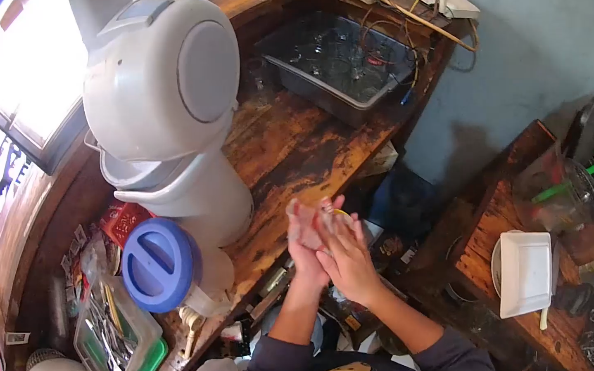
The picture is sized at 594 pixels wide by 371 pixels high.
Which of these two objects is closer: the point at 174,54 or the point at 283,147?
the point at 174,54

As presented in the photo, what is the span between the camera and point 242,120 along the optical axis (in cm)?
66.8

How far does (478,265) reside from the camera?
450 millimetres

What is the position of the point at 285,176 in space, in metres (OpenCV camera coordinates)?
(-0.028, -0.021, 0.593)

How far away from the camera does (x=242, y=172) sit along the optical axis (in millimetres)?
599

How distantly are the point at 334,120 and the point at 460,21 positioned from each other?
443 mm

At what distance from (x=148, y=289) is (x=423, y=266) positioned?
0.943 meters

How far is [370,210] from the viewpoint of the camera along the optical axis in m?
1.398

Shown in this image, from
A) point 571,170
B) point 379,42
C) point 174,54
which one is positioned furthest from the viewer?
point 379,42

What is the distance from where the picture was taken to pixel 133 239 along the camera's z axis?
1.015 ft

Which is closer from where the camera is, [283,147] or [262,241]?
[262,241]

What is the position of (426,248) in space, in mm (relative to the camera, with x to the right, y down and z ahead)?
(546, 260, 951)

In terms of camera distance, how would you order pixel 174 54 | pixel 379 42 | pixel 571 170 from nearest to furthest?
pixel 174 54 → pixel 571 170 → pixel 379 42

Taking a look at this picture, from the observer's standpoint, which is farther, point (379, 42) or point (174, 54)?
point (379, 42)

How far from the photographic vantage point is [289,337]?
34.9cm

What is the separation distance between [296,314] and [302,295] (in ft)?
0.103

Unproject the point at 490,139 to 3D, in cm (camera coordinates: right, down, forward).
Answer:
(66.2, -18.5, 69.0)

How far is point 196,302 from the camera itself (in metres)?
0.299

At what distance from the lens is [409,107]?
0.648 meters

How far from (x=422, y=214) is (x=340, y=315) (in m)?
0.668

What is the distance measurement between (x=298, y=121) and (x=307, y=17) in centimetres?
42.1

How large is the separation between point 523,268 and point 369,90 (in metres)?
0.587

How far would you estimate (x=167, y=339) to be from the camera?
0.449 meters
